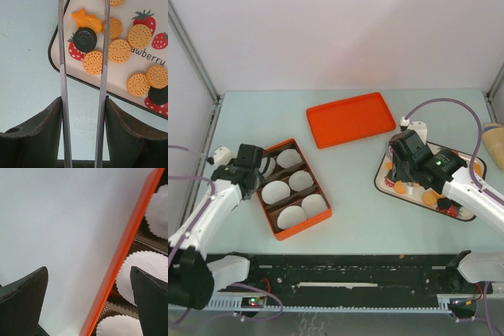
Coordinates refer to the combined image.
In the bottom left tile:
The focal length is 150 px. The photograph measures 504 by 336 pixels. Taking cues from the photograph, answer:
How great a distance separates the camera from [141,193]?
0.744 feet

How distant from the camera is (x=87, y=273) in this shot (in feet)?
0.839

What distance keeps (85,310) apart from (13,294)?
0.202 metres

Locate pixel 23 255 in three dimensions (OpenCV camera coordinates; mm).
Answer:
(-102, 6, 260)

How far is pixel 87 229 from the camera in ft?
0.802

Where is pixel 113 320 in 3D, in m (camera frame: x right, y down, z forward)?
(0.051, 0.117, 0.253)

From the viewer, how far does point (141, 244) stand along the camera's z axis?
0.218 m

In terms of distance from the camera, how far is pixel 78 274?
0.843ft

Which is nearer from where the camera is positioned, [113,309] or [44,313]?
[113,309]

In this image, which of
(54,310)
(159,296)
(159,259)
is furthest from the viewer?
(54,310)

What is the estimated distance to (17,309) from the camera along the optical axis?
0.088 metres

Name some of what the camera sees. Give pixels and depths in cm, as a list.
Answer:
- orange box [130,238]: 20.9 cm

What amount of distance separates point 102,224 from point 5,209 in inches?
6.27

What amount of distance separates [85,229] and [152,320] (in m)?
0.175

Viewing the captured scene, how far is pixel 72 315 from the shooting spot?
0.269 m

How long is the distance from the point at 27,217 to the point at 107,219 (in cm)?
13.2

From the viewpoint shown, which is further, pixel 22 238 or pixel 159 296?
pixel 22 238

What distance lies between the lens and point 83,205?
240 mm
